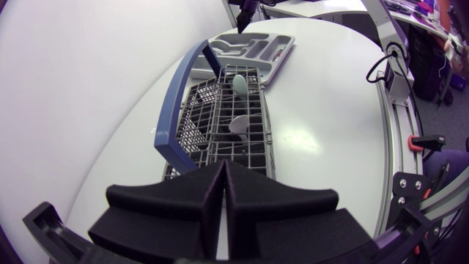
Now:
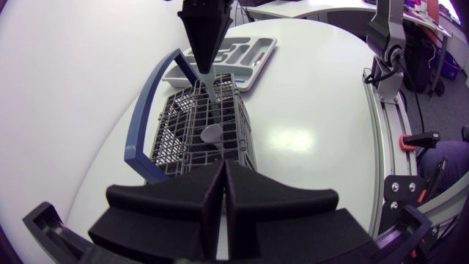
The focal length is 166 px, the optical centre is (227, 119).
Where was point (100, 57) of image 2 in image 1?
[116, 46]
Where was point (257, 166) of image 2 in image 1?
[275, 162]
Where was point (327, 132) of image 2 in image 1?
[340, 130]
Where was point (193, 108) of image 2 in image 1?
[219, 97]
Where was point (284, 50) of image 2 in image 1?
[301, 49]
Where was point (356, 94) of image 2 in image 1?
[369, 96]
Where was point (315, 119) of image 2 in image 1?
[329, 117]
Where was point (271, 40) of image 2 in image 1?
[289, 38]
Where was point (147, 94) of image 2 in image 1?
[181, 80]
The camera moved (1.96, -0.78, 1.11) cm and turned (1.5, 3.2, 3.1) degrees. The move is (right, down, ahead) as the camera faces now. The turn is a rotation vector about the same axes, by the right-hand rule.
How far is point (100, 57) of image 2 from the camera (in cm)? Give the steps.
Match in image 1: (116, 46)
Lens distortion: too large to triangulate
Depth ~ 53.3 cm
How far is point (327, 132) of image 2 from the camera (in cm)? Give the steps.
Match in image 1: (340, 130)
Lens distortion: too large to triangulate
Depth ~ 28.3 cm
